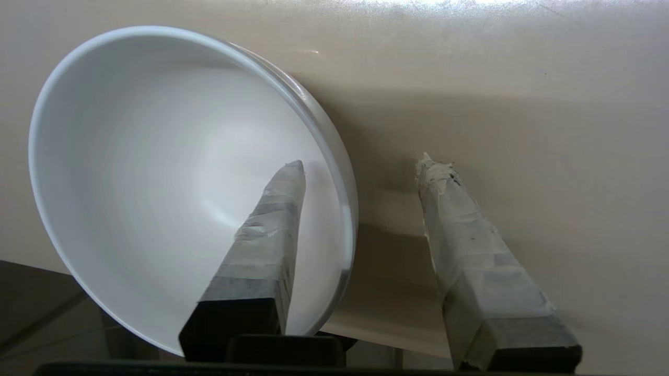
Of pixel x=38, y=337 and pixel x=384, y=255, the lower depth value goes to pixel x=384, y=255.
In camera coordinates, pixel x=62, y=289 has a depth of 44.9 inches.
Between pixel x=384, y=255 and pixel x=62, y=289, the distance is 54.9 inches.
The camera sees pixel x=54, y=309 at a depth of 43.8 inches.
